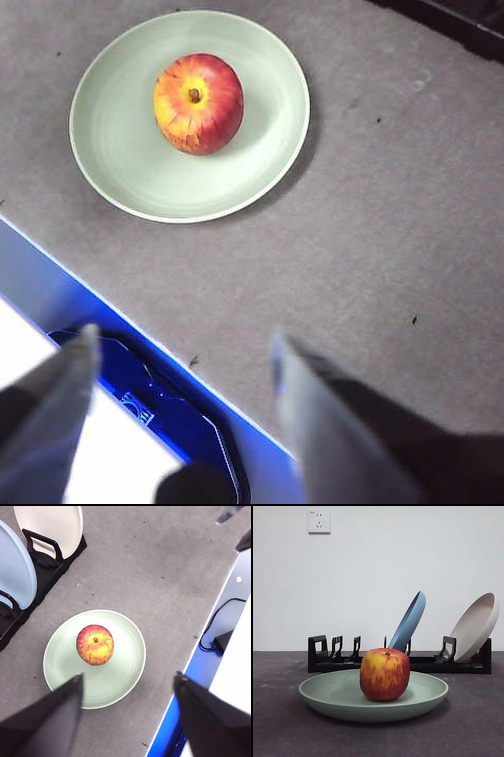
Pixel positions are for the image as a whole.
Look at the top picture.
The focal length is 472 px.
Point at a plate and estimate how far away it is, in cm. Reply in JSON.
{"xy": [116, 138], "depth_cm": 42.3}
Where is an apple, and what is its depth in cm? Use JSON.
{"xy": [199, 103], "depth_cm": 34.9}
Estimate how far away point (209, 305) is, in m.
0.367
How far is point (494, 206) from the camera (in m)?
0.359
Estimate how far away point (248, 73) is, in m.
0.418
